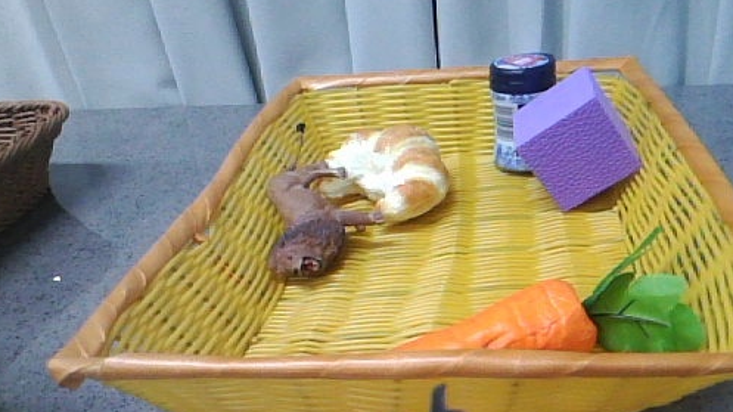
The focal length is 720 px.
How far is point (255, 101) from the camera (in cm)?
77.8
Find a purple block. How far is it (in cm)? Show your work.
Location: (572, 136)
Opposite edges: (543, 94), (605, 187)
Apparent span = √((605 − 543)² + (187 − 94)²) = 112 px
Actual span ≈ 7.7 cm
Distance = focal length × actual span / apparent span = 720 × 7.7 / 112 = 49.5 cm
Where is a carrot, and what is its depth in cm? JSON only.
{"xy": [543, 316], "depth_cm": 32.5}
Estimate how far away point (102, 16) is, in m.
0.743
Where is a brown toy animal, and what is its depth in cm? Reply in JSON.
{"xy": [310, 245], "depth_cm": 43.9}
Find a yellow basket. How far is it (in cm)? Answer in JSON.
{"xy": [307, 368], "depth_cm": 27.0}
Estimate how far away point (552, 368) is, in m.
0.263
